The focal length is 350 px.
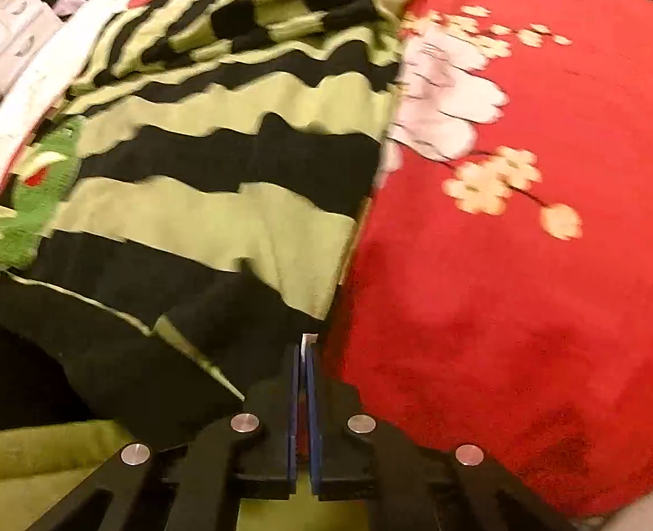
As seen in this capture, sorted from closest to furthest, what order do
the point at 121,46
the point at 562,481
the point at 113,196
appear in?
1. the point at 562,481
2. the point at 113,196
3. the point at 121,46

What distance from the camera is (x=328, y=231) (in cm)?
15.2

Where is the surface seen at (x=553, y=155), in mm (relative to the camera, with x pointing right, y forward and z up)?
(115, 142, 55)

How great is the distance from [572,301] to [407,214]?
3.22 inches

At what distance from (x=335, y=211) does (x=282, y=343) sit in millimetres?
62

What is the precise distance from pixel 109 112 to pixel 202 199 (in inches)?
6.87

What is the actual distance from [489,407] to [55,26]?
6.966 feet

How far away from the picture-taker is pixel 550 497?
93mm

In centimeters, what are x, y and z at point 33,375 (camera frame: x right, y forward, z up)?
(-20.5, 17.2, -7.8)

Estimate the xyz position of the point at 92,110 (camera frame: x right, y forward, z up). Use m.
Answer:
(-0.234, 0.269, 0.160)

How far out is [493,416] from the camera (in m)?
0.114

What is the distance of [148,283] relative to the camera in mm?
172

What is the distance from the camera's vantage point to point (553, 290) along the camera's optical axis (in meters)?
0.121

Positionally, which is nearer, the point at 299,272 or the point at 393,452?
the point at 393,452

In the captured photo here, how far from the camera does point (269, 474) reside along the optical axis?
6.3 cm

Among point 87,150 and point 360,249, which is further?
point 87,150

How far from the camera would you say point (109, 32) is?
1.004 feet

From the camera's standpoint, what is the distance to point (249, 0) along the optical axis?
0.235 meters

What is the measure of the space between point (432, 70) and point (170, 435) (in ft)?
0.821

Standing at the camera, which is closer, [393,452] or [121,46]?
[393,452]

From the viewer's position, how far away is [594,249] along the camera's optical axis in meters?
0.120

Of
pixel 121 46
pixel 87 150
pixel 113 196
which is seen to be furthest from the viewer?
pixel 121 46

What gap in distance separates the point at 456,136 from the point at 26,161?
0.408 m
